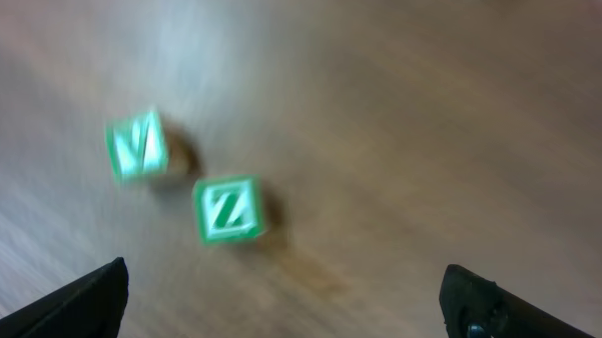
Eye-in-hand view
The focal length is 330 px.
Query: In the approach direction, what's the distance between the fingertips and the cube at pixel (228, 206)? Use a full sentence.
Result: The along-axis distance from the fingertips to the cube at pixel (228, 206) works out to 58 millimetres.
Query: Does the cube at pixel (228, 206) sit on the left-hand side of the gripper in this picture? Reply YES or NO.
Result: YES.
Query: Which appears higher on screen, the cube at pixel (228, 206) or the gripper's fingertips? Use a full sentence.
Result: In the image, the cube at pixel (228, 206) appears higher than the gripper's fingertips.
